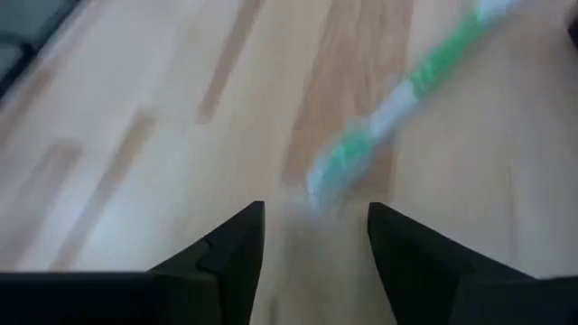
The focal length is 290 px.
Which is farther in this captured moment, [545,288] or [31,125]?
[31,125]

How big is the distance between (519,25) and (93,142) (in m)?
0.217

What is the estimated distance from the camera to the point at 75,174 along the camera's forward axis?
14.4 cm

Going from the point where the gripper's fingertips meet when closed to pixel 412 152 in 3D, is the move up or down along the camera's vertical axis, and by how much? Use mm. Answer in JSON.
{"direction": "up", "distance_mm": 24}

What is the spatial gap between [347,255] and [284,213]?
2.8 cm

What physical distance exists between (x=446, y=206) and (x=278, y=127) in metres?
0.075

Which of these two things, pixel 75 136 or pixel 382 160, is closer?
pixel 382 160

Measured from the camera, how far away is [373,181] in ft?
0.377

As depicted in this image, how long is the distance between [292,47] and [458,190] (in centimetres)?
10.6

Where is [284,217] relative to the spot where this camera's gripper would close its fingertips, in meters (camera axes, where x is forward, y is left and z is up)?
(0.006, 0.012, -0.002)

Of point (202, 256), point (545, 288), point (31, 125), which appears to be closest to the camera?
point (545, 288)

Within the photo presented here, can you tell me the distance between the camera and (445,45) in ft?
0.451

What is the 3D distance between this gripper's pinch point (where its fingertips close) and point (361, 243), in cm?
1.9

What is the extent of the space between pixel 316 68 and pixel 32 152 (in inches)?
6.21

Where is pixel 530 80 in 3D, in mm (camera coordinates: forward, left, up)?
(122, -102, 35)

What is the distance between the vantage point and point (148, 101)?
6.19 inches

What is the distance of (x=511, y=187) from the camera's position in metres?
0.105

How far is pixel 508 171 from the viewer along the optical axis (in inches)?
4.22

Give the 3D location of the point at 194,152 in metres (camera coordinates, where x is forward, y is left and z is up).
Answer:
(0.137, 0.044, 0.006)

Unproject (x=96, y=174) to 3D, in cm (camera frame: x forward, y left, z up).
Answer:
(14.1, 9.4, -0.5)

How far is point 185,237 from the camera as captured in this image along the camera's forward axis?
11.9 cm

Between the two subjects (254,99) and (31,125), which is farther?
(31,125)

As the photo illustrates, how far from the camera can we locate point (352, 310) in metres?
0.097

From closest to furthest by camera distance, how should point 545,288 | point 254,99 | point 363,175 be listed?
point 545,288 → point 363,175 → point 254,99

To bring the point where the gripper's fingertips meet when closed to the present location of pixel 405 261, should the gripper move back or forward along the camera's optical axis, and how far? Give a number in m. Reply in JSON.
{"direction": "back", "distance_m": 0.031}

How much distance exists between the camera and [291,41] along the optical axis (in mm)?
158

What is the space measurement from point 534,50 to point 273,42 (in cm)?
12.2
